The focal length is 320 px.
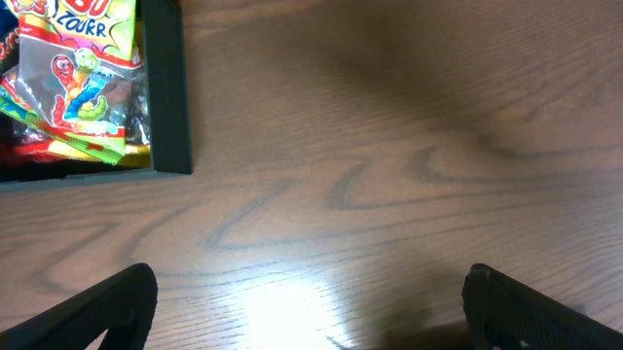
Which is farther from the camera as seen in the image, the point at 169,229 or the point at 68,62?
the point at 169,229

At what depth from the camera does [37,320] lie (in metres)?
0.06

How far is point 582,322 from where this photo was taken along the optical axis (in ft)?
0.20

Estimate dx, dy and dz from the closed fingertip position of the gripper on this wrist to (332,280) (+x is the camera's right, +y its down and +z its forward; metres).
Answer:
(0.025, 0.078, 0.239)

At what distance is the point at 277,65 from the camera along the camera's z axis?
0.35 meters

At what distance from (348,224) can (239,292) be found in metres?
0.14

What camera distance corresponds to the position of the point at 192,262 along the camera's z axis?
337 mm

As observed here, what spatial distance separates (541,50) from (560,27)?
0.107ft

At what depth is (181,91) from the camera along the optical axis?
12.99 inches

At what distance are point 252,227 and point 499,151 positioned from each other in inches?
10.96

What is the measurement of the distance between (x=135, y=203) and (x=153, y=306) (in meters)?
0.28

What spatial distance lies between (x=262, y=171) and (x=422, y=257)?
0.636 feet

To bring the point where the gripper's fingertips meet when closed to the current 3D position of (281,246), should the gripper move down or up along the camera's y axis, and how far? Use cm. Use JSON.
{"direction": "down", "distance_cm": 4.3}

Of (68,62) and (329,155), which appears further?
(329,155)

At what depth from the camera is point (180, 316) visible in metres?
0.33

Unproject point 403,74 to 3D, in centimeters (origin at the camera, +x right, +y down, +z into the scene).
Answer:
(10.4, -10.9, 34.4)

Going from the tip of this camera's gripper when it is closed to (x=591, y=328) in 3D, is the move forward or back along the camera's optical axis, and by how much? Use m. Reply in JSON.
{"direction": "back", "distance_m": 0.036}

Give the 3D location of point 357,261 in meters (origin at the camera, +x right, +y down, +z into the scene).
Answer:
(0.052, 0.093, 0.335)

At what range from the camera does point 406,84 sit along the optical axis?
343mm

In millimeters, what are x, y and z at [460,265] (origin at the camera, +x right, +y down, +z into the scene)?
(161, 98, 333)

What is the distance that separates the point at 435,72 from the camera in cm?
34.4

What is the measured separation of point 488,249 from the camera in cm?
33.3

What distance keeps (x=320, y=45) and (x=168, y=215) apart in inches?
9.79

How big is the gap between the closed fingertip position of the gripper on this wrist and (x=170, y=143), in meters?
0.25
